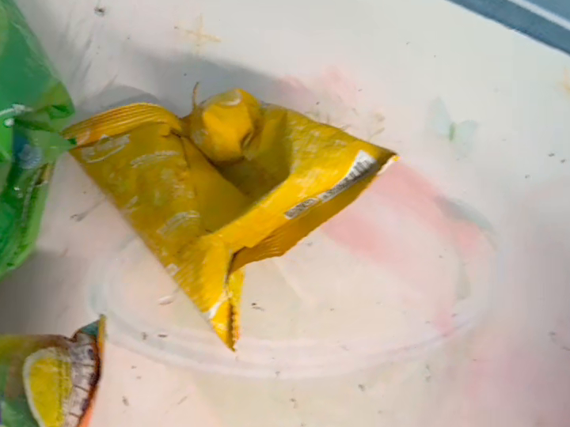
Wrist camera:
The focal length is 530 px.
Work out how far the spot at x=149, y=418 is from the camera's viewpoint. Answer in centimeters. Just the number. 24.6
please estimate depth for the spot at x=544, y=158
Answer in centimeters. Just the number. 42.4
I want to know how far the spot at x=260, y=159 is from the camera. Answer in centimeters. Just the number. 24.1
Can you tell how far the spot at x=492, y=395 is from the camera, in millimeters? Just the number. 337
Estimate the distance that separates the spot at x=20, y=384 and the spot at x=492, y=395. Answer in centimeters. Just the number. 27.6
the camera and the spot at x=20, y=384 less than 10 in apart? yes
